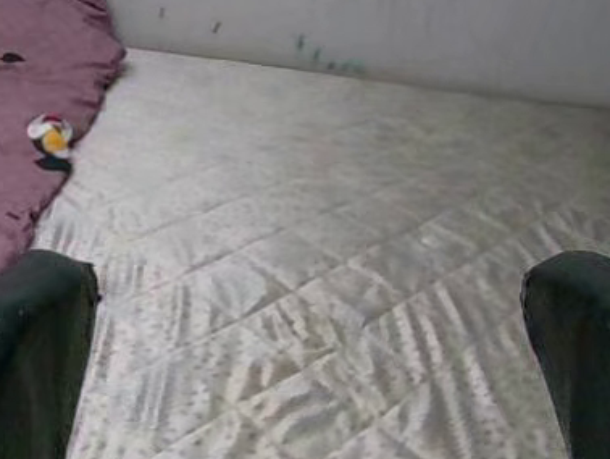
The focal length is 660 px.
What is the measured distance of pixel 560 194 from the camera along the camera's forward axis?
1095 mm

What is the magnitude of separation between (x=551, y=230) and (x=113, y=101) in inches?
28.40

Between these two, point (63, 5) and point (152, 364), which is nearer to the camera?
point (152, 364)

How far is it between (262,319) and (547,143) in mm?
802

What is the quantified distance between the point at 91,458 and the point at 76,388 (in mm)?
479

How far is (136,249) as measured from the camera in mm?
767

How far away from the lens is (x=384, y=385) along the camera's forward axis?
25.86 inches

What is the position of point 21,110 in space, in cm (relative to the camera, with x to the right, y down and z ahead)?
(-41.3, -17.2, 93.8)

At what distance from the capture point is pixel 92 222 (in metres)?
0.799

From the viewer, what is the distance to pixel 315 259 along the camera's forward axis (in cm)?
81.8

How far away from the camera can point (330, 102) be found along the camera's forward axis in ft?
4.140

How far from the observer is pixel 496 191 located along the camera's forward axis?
3.497 feet

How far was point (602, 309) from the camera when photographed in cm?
8.6

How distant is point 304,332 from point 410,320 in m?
0.129

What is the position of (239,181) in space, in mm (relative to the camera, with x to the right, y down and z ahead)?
(-95, -67, 945)

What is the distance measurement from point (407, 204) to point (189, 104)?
16.92 inches

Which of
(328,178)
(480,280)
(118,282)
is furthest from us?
(328,178)

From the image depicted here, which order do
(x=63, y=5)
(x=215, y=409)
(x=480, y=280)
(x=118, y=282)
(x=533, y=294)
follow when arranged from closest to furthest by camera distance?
1. (x=533, y=294)
2. (x=215, y=409)
3. (x=118, y=282)
4. (x=480, y=280)
5. (x=63, y=5)

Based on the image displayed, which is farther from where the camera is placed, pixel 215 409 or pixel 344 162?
pixel 344 162

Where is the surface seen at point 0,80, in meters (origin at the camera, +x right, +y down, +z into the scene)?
(-0.485, -0.237, 1.023)

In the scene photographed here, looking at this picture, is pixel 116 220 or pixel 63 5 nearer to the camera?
pixel 116 220

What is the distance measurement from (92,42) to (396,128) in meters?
0.562

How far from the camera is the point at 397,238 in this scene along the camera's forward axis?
0.893 m
